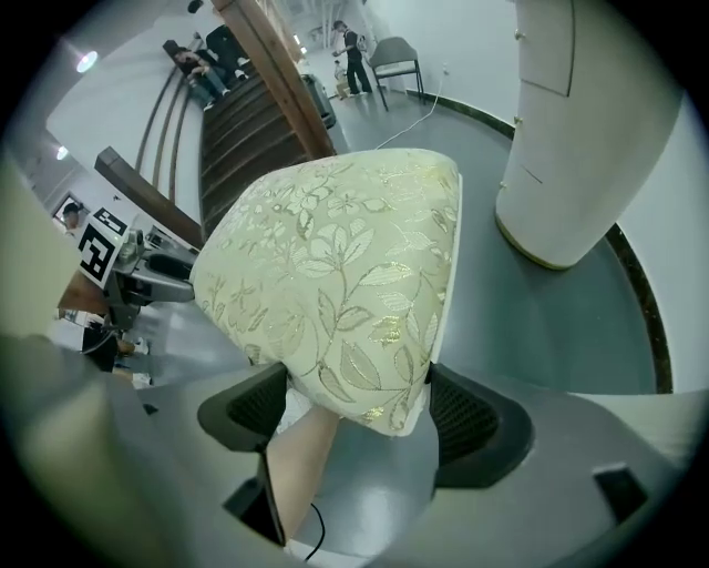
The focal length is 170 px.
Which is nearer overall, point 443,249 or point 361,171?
point 443,249

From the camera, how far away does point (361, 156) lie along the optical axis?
14.5cm

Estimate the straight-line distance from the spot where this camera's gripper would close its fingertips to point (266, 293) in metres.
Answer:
0.071

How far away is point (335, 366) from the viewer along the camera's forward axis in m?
0.078

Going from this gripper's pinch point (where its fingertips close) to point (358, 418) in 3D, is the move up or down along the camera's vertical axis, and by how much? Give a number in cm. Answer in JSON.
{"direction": "down", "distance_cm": 2.3}

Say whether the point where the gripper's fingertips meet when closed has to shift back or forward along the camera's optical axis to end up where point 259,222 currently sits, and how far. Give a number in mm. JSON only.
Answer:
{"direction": "forward", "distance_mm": 45}

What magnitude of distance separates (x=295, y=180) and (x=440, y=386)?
0.217 meters

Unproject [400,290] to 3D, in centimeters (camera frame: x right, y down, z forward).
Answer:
(2.3, 0.3, 8.3)

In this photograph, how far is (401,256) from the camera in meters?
0.090

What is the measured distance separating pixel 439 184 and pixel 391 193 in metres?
0.038

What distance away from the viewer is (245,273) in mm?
126

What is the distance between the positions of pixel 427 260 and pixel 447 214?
0.135 ft

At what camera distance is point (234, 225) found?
0.575 feet

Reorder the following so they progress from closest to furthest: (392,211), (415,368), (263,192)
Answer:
(415,368) → (392,211) → (263,192)

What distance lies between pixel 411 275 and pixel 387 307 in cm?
2.2

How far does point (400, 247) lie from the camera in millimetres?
92

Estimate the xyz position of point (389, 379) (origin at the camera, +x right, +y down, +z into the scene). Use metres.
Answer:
(0.016, 0.046, 0.072)

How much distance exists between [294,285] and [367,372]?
0.220 ft

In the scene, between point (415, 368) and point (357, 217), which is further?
point (357, 217)

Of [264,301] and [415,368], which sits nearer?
[415,368]

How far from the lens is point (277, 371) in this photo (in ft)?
0.236

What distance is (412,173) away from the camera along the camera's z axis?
11.5cm

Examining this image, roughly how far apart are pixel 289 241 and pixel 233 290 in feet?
0.213

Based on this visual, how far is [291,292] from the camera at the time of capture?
0.334 ft

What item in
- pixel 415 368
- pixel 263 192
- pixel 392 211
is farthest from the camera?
pixel 263 192

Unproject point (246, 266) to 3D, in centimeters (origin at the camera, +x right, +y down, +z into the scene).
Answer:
(-9.3, -1.4, 12.9)

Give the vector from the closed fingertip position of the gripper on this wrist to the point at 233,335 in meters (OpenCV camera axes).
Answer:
(-0.089, -0.012, 0.006)
